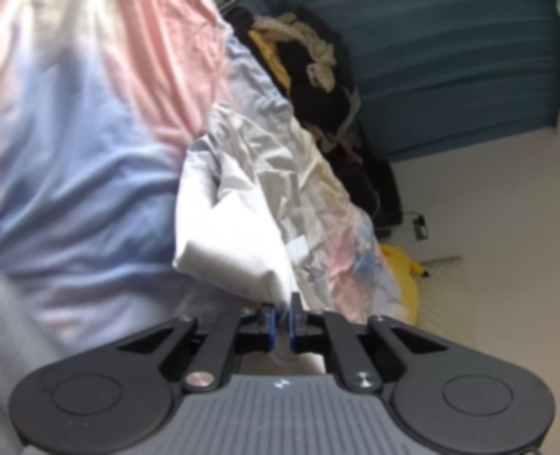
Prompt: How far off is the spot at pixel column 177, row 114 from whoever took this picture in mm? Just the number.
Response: 318

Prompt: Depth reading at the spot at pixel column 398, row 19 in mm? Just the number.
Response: 1148

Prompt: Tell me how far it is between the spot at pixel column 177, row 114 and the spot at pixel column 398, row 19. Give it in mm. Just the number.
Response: 1544

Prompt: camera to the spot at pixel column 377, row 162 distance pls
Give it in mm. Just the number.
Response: 2023

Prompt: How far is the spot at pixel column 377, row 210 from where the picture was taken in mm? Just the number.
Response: 1530

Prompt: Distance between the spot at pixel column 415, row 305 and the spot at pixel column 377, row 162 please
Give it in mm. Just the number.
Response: 1266

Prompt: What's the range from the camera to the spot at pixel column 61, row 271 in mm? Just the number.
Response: 166

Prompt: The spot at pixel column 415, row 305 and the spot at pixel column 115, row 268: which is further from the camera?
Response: spot at pixel column 415, row 305

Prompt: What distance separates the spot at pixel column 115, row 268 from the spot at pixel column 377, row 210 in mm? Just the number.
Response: 1498

